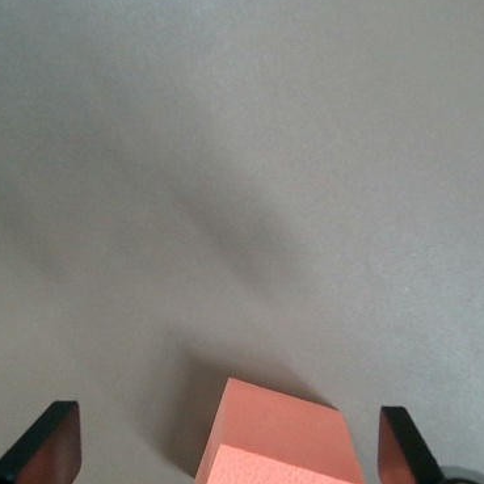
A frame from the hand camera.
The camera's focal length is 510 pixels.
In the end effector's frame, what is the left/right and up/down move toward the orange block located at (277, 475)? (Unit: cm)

right 1.6 centimetres, down 3.0 centimetres

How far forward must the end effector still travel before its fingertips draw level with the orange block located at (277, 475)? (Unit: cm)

about 2.6 centimetres

